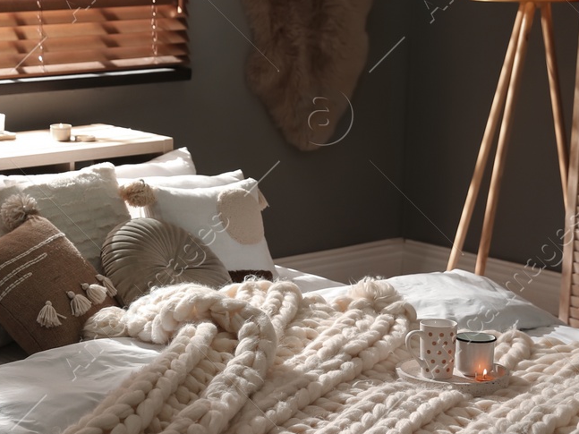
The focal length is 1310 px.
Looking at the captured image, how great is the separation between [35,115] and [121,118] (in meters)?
0.36

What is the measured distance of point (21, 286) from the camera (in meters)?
2.97

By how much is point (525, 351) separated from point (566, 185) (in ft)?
5.50

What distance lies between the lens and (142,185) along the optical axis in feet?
11.6

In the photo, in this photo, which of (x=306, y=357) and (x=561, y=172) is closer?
(x=306, y=357)

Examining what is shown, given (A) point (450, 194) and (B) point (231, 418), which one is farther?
(A) point (450, 194)

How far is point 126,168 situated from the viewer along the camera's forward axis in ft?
12.8

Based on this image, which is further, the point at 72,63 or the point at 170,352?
the point at 72,63

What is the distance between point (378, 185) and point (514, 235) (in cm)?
60

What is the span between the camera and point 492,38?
203 inches

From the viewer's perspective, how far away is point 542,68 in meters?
4.99

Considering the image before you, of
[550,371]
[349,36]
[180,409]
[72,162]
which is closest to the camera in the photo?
[180,409]

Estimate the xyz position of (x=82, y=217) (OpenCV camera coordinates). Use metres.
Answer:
(-0.53, 0.00, 3.35)

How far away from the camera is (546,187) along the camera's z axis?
5.05 m

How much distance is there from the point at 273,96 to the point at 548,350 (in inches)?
87.5

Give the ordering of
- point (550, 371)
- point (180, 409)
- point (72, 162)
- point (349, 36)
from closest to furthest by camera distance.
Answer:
point (180, 409), point (550, 371), point (72, 162), point (349, 36)

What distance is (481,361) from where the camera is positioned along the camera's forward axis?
271 cm

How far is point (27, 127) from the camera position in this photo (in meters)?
4.33

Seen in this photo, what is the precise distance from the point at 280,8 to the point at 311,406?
2.62 m

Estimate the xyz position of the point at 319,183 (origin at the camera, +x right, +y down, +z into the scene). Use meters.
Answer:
(0.12, -0.13, 5.25)

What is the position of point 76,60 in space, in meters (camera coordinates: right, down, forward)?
(-0.72, -0.53, 4.43)

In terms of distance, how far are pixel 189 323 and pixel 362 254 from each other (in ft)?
9.01

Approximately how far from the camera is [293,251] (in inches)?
205
